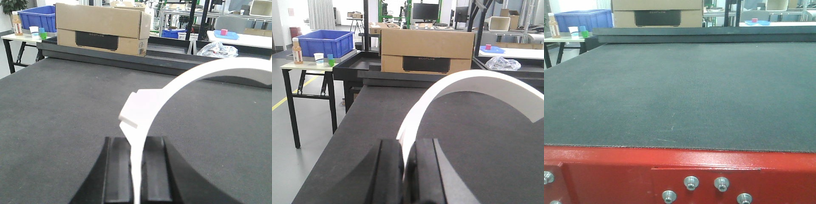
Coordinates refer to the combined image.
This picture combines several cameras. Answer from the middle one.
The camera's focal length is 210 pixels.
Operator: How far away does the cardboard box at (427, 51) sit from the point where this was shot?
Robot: 106.8cm
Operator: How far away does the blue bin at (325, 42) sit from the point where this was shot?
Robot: 166.3cm
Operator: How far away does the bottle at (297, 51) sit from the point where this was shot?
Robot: 160.0cm
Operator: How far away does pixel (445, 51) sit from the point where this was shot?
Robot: 106.5cm
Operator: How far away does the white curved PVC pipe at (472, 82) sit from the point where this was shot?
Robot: 16.9cm
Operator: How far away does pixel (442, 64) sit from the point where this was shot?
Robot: 108.7cm
